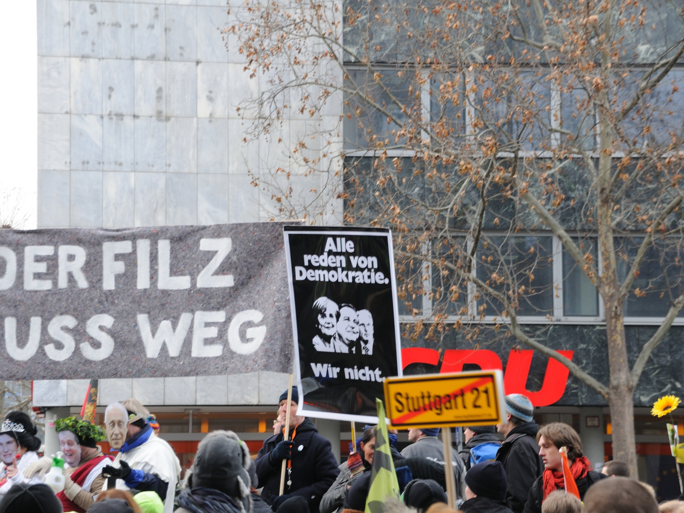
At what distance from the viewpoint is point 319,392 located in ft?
38.1

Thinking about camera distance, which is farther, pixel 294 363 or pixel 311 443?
pixel 311 443

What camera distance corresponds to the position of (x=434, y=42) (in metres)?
28.8

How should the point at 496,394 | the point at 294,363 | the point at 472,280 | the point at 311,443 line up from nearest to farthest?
the point at 496,394
the point at 294,363
the point at 311,443
the point at 472,280

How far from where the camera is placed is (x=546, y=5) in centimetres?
2876

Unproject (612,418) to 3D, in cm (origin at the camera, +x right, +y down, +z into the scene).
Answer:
(422, 254, 2735)

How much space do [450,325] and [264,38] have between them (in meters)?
7.48

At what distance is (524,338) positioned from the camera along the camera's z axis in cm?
2763

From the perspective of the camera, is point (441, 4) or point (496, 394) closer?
point (496, 394)

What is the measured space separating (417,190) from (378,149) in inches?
194

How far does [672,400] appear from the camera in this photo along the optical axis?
16677 mm

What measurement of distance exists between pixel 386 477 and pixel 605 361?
2748cm

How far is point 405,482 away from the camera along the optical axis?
37.8 feet

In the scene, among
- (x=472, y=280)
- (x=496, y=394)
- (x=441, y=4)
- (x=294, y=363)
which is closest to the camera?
(x=496, y=394)

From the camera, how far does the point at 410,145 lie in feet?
91.8

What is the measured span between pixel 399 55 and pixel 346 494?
25.3 meters

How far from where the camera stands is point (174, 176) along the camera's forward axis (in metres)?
37.5

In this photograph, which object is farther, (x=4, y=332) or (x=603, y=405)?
(x=603, y=405)

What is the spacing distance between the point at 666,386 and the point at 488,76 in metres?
11.0

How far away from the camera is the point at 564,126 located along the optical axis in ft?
118

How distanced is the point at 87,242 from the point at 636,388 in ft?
82.4

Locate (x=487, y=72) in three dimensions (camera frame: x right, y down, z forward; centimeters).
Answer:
(228, -289, 2746)

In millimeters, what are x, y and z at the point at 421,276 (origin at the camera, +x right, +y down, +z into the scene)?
(1492, 379, 32784)
